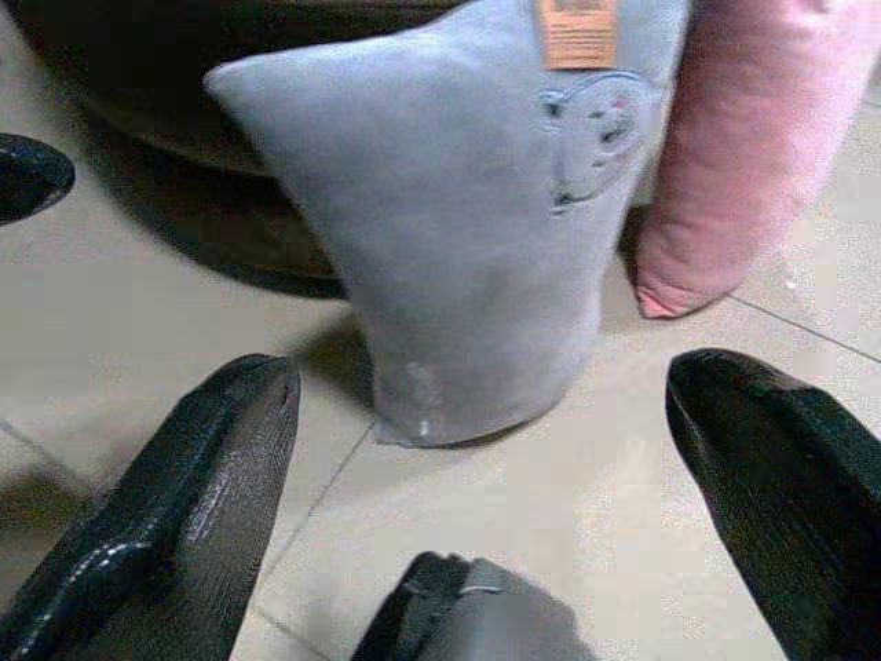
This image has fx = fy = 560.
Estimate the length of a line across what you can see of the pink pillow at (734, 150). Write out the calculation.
Real size ≈ 16.8 cm
Opposite edges: (668, 134), (826, 174)
Apparent size = √((826 - 668)² + (174 - 134)²) = 163 px
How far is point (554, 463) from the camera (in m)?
0.554
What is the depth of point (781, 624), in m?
0.075
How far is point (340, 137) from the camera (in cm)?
29.5
